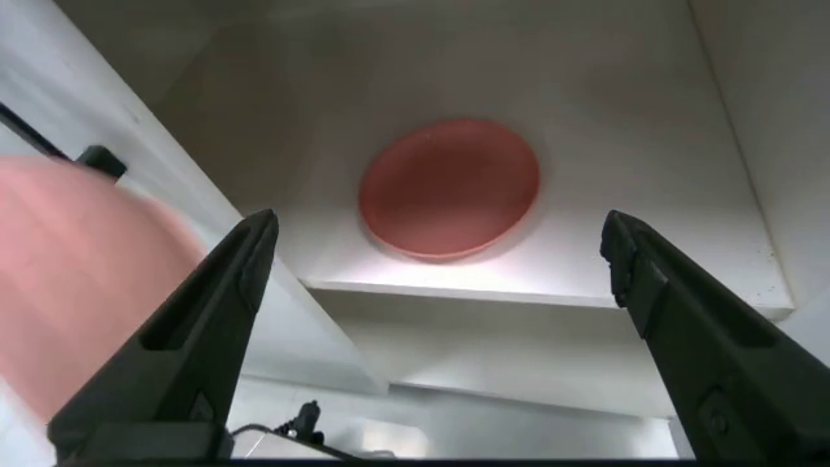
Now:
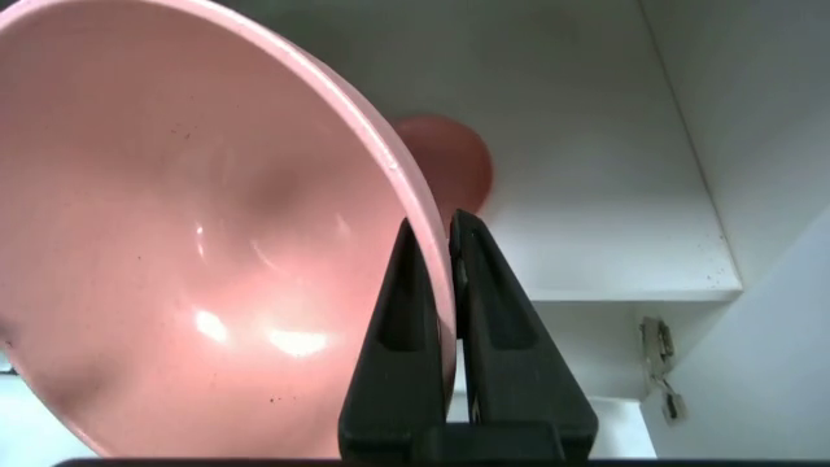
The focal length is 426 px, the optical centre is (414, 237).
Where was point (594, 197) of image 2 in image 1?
[642, 208]
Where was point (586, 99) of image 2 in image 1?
[636, 111]
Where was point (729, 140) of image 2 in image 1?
[787, 159]
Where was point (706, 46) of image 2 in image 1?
[767, 63]
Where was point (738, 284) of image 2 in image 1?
[789, 303]
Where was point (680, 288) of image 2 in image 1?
hidden
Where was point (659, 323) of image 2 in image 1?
hidden
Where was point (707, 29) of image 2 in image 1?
[769, 47]
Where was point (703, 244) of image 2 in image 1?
[753, 261]
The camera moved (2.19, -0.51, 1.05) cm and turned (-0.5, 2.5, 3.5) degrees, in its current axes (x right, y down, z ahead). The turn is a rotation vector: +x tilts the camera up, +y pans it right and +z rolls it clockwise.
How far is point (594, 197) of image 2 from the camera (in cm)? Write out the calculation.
Match in image 1: (642, 208)
Lens distortion: small
Corrected for the turn = (642, 208) rotated by (0.5, -2.5, -3.5) degrees = (617, 192)
Parallax in x = 617 - 594 = 23 px
Pixels from centre = 617 - 414 = 203 px
Depth = (focal length * move right - pixels from centre * move ahead) / parallax = (426 * 2.19 - 203 * 1.05) / 23 = (932.94 - 213.15) / 23 = 719.79 / 23 = 31.3 cm
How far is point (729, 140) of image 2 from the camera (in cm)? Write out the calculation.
Match in image 1: (787, 159)
Lens distortion: small
Corrected for the turn = (787, 159) rotated by (0.5, -2.5, -3.5) degrees = (751, 137)
Parallax in x = 751 - 729 = 22 px
Pixels from centre = 751 - 414 = 337 px
Depth = (focal length * move right - pixels from centre * move ahead) / parallax = (426 * 2.19 - 337 * 1.05) / 22 = (932.94 - 353.85) / 22 = 579.09 / 22 = 26.3 cm
